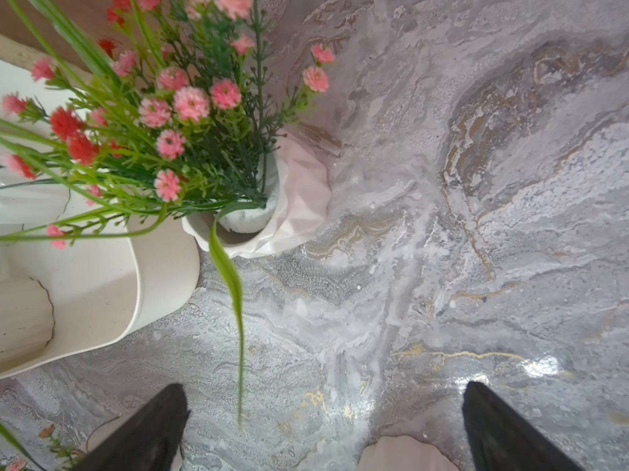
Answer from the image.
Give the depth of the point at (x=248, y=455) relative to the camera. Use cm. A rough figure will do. 28 cm
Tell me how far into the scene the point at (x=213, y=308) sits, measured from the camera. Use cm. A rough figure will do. 29 cm
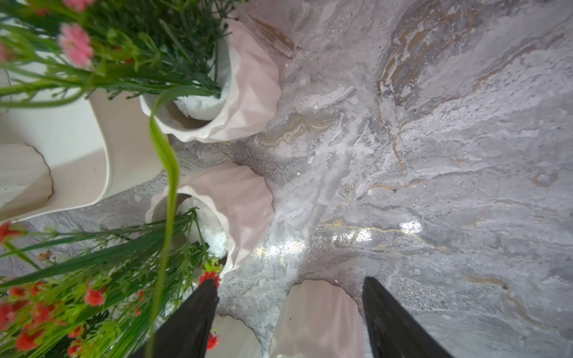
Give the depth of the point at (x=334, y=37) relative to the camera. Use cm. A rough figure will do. 17 cm
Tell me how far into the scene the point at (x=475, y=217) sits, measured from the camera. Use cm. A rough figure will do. 17 cm
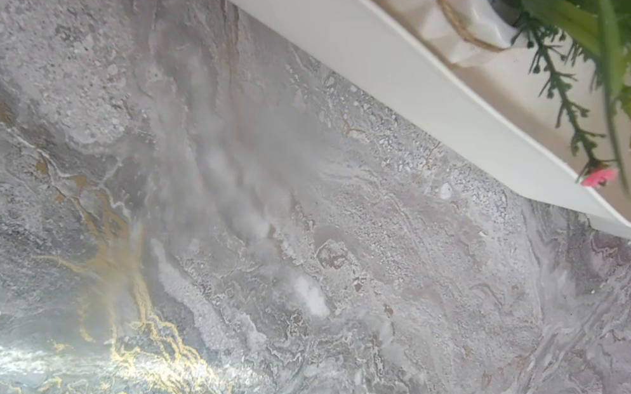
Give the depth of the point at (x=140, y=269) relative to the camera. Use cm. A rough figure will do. 19 cm
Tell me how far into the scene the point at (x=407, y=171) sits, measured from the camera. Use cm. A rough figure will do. 27 cm
